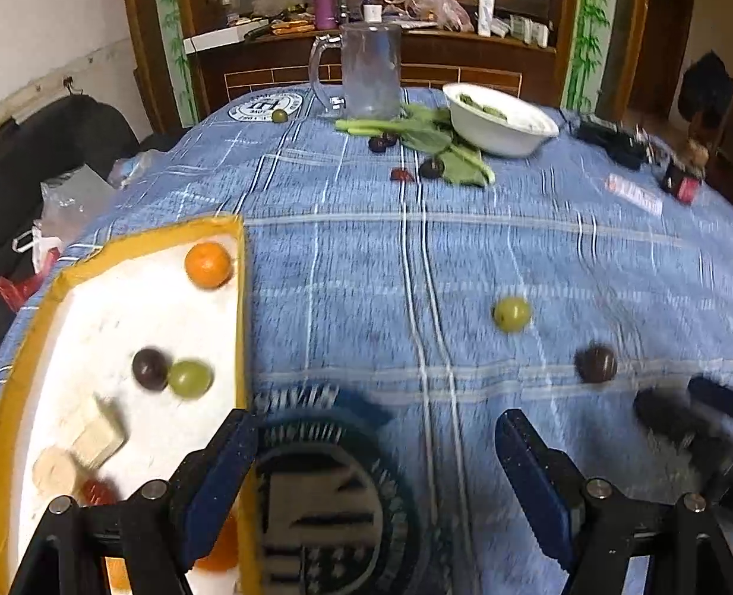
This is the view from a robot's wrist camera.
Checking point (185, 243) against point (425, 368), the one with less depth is point (425, 368).
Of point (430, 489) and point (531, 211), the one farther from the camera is point (531, 211).
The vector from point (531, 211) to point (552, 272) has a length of 3.0 in.
